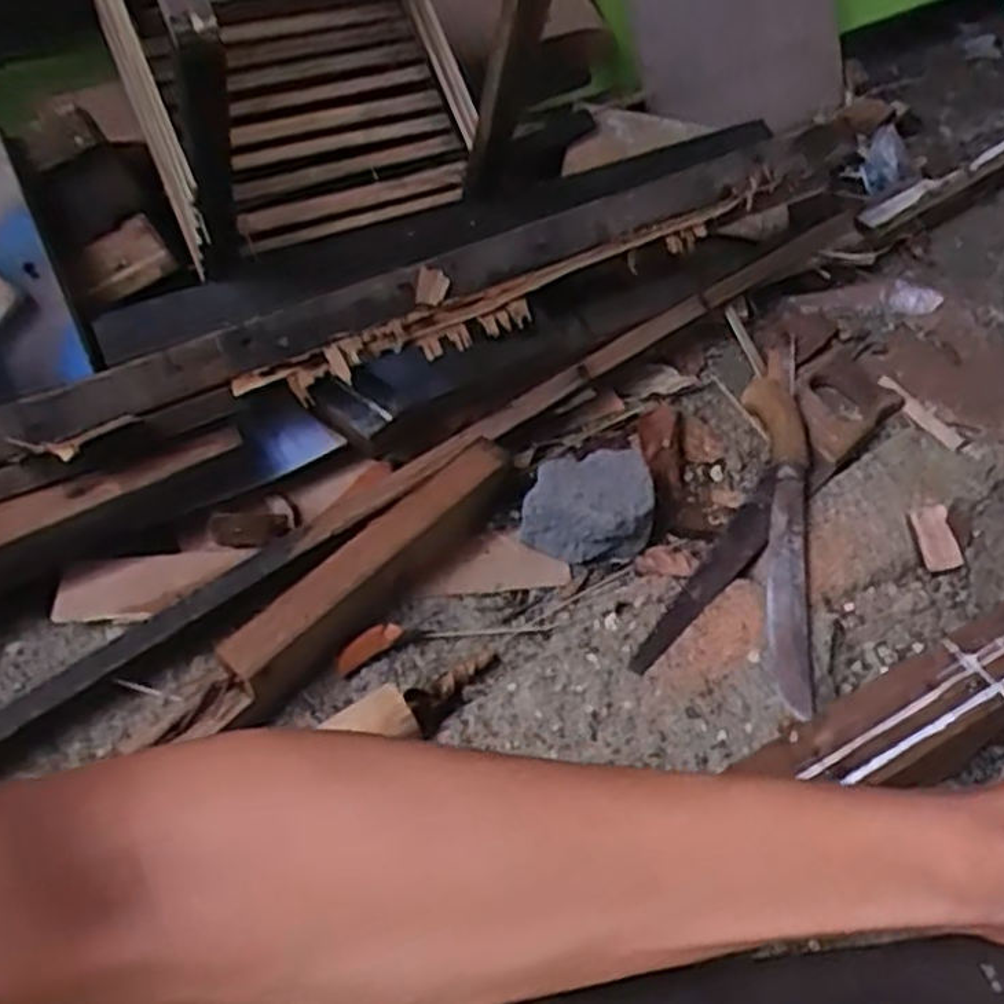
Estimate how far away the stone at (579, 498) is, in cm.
82.8
